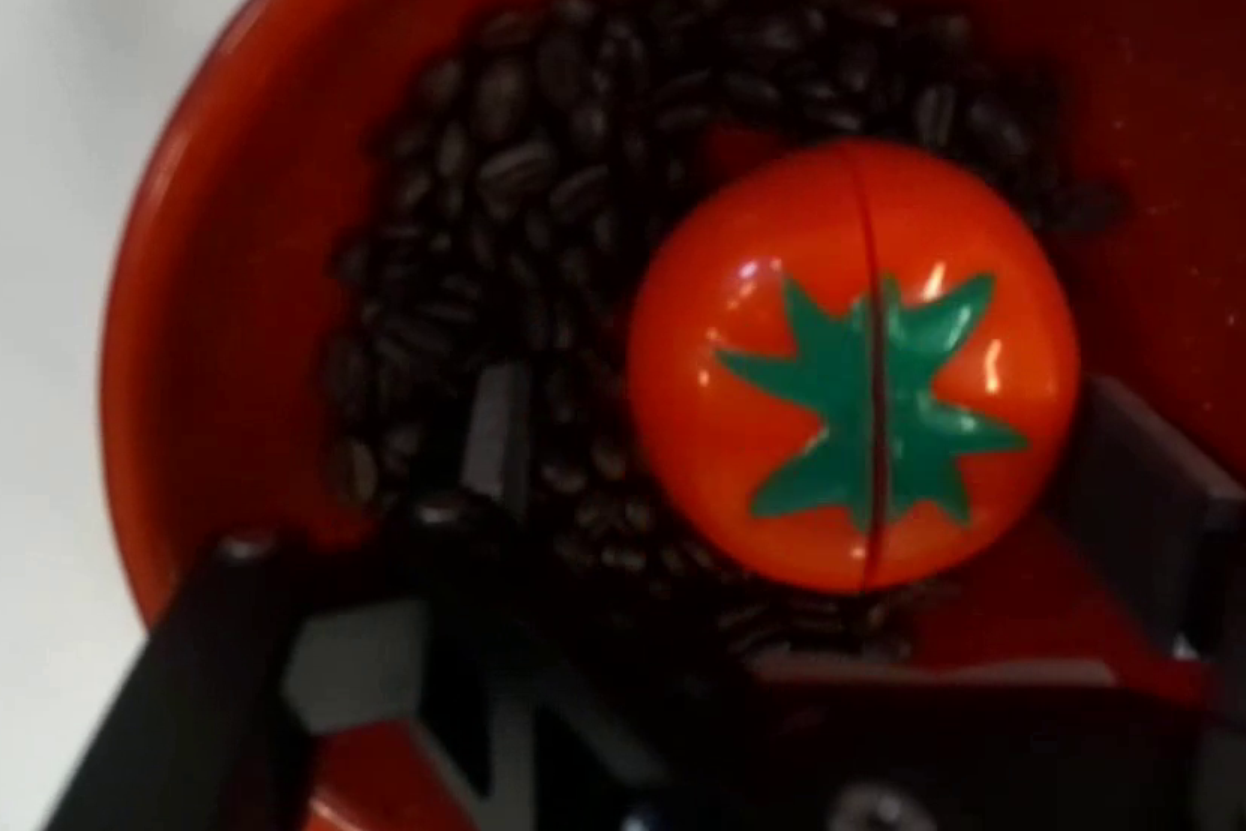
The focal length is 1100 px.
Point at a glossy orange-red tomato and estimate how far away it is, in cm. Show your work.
Position in the image: (853, 341)
Opposite edges: (661, 480), (1044, 258)
Size in the image = √((1044 − 661)² + (480 − 258)²) = 443 px
True size ≈ 5.4 cm
Distance = focal length × true size ÷ size in the image = 1100 × 5.4 ÷ 443 = 13.4 cm
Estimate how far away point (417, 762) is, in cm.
15.7
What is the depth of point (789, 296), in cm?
12.7
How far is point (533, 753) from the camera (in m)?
0.10
